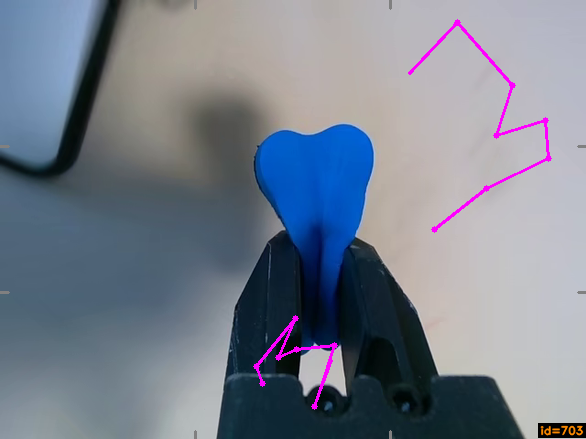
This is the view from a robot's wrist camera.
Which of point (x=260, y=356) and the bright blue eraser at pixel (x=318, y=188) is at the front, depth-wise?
Point (x=260, y=356).
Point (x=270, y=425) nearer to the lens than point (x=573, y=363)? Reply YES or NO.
YES.
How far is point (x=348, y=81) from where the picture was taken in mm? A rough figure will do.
151 mm.
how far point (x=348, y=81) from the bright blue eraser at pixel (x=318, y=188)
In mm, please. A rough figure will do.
72 mm.
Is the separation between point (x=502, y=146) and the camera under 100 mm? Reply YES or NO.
NO.
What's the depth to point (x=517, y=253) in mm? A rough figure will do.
183 mm.
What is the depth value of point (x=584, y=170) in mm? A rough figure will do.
198 mm.
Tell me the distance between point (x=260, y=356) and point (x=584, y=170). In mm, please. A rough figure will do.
218 mm.
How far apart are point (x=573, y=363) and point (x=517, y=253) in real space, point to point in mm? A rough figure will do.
73 mm.
